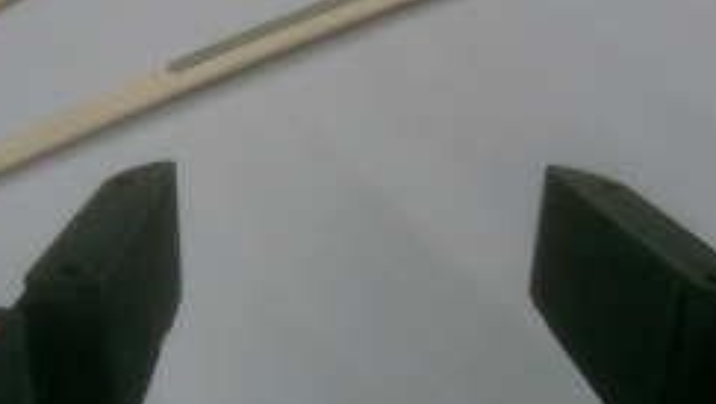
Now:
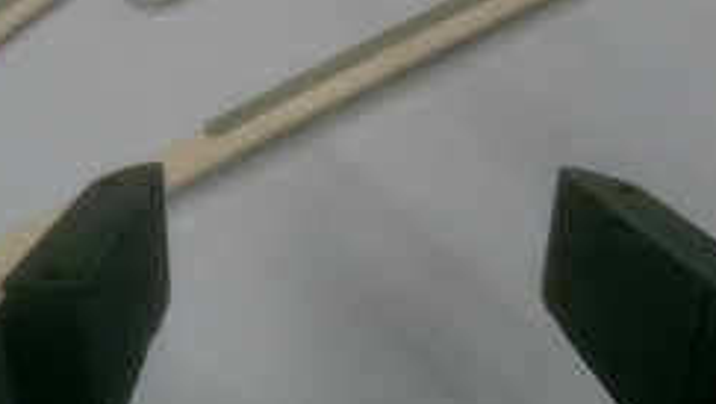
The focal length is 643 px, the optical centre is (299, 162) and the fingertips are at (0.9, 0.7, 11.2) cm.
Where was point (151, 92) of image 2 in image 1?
[130, 40]
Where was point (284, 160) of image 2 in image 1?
[228, 94]
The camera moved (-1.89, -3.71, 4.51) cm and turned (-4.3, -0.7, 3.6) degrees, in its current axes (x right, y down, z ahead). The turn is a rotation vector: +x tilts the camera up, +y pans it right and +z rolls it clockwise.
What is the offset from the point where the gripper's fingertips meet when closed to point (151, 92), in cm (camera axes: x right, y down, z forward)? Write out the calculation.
In image 1: (130, 40)
Lens distortion: small
Without the rotation = (130, 40) rotated by (4.3, 0.7, -3.6) degrees = (127, 1)
Disparity in y = 1 - 92 = -91 px
Pixels from centre = 1 - 162 = -161 px
Depth = (focal length * move down - pixels from centre * move ahead) / disparity = (643 * (-3.71) - (-161) * 4.51) / (-91) = (-2385.53 - (-726.11)) / (-91) = -1659.42 / (-91) = 18.2 cm
Right of the camera = (x - centre x) * depth / focal length = (151 - 299) * 18.2 / 643 = -4.2 cm
Down from the camera = (y - centre y) * depth / focal length = (92 - 162) * 18.2 / 643 = -2.0 cm
From the fingertips = (right, down, depth) - fingertips = (-4.2, -2.0, 18.2) - (0.9, 0.7, 11.2) = (-5.1, -2.7, 7.0) cm
If I closed now, would that point be between the fingertips? no
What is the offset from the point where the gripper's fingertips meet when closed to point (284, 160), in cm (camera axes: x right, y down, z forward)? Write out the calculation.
In image 1: (228, 94)
Lens distortion: small
Without the rotation = (228, 94) rotated by (4.3, 0.7, -3.6) degrees = (230, 49)
Disparity in y = 49 - 160 = -111 px
Pixels from centre = 49 - 162 = -113 px
Depth = (focal length * move down - pixels from centre * move ahead) / disparity = (643 * (-3.71) - (-113) * 4.51) / (-111) = (-2385.53 - (-509.63)) / (-111) = -1875.9 / (-111) = 16.9 cm
Right of the camera = (x - centre x) * depth / focal length = (284 - 299) * 16.9 / 643 = -0.4 cm
Down from the camera = (y - centre y) * depth / focal length = (160 - 162) * 16.9 / 643 = -0.1 cm
From the fingertips = (right, down, depth) - fingertips = (-0.4, -0.1, 16.9) - (0.9, 0.7, 11.2) = (-1.3, -0.8, 5.7) cm
If I closed now, would that point be between the fingertips? no
